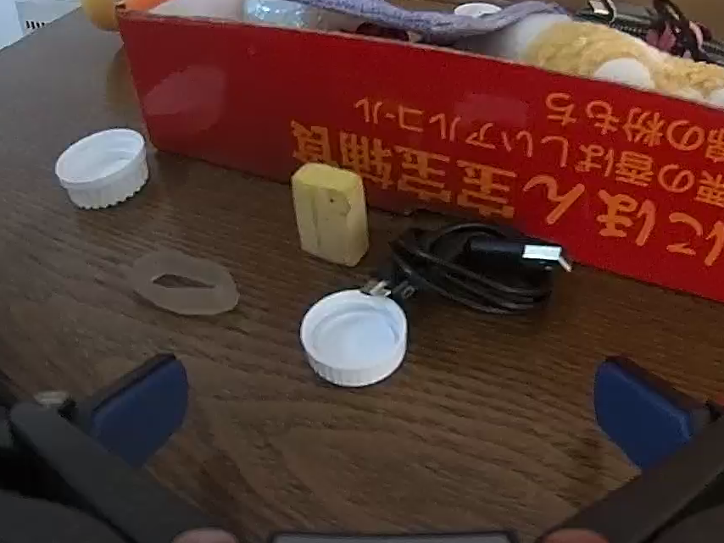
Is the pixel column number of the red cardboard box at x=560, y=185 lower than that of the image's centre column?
no
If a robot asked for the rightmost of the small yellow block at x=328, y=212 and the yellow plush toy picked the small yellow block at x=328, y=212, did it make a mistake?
yes
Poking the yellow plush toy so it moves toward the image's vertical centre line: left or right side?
right
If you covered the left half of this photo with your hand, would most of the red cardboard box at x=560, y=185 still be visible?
yes
